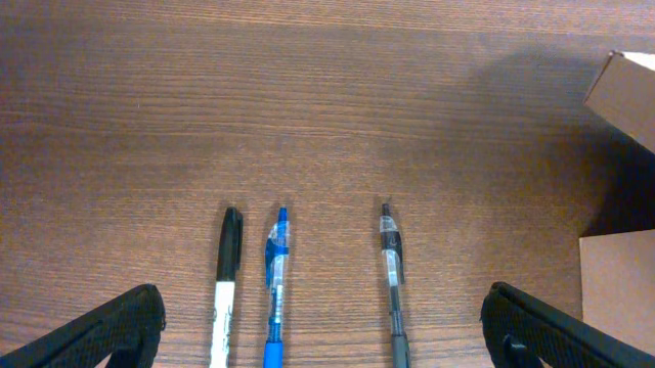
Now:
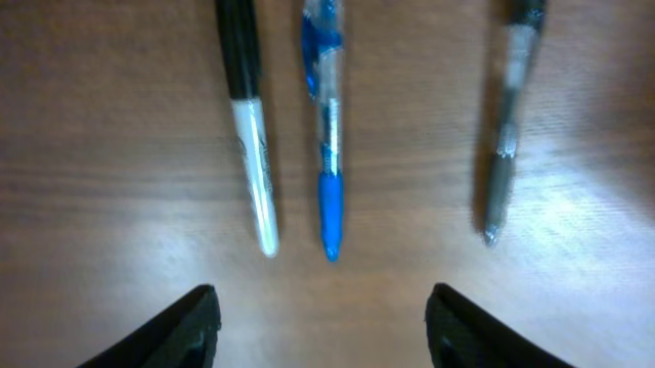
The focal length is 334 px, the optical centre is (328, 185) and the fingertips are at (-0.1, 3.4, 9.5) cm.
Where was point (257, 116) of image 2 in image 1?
[230, 294]
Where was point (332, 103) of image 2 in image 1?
[278, 288]
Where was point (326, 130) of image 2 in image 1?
[274, 307]
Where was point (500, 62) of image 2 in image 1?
[384, 271]
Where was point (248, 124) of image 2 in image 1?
[222, 298]
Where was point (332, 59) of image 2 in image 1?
[281, 262]
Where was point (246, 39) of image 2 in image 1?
[233, 246]
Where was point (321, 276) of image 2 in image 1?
out of view
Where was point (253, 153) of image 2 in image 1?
[221, 319]
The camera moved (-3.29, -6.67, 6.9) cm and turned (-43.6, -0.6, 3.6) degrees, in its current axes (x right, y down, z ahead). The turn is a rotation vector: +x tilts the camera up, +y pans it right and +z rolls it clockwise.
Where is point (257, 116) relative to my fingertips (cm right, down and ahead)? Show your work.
Same point in image 1: (230, 294)
Lens distortion: small
Corrected for the turn = (230, 294) rotated by (43.6, 0.6, -3.6) degrees = (228, 32)
Parallax in y = 32 - 116 = -84 px
Pixels from centre = 32 - 185 = -153 px
Depth = (focal length * move down - pixels from centre * move ahead) / parallax = (334 * (-6.67) - (-153) * 6.9) / (-84) = (-2227.78 - (-1055.7)) / (-84) = -1172.08 / (-84) = 14.0 cm
Right of the camera = (x - centre x) * depth / focal length = (257 - 328) * 14.0 / 334 = -3.0 cm
Down from the camera = (y - centre y) * depth / focal length = (116 - 185) * 14.0 / 334 = -2.9 cm
Offset = (right, down, depth) - fingertips = (-3.0, -2.9, 14.0) - (-0.1, 3.4, 9.5) = (-2.9, -6.3, 4.5) cm
Between the fingers? no
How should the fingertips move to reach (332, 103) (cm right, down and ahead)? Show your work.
Same point in image 1: (278, 288)
Lens distortion: small
Corrected for the turn = (278, 288) rotated by (43.6, 0.6, -3.6) degrees = (277, 22)
Parallax in y = 22 - 103 = -81 px
Pixels from centre = 22 - 185 = -163 px
Depth = (focal length * move down - pixels from centre * move ahead) / parallax = (334 * (-6.67) - (-163) * 6.9) / (-81) = (-2227.78 - (-1124.7)) / (-81) = -1103.08 / (-81) = 13.6 cm
Right of the camera = (x - centre x) * depth / focal length = (332 - 328) * 13.6 / 334 = 0.2 cm
Down from the camera = (y - centre y) * depth / focal length = (103 - 185) * 13.6 / 334 = -3.3 cm
Offset = (right, down, depth) - fingertips = (0.2, -3.3, 13.6) - (-0.1, 3.4, 9.5) = (0.3, -6.7, 4.1) cm
Between the fingers? no
